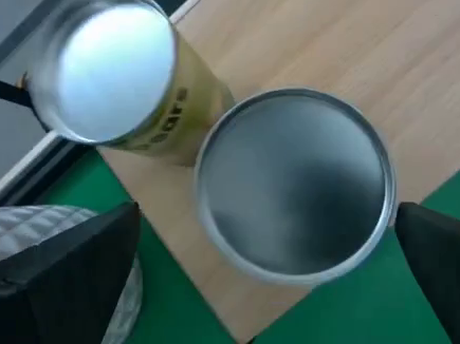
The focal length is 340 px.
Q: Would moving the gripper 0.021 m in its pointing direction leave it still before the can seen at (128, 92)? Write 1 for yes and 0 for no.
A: 1
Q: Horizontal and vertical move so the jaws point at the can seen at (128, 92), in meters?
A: left: 0.054 m, up: 0.034 m
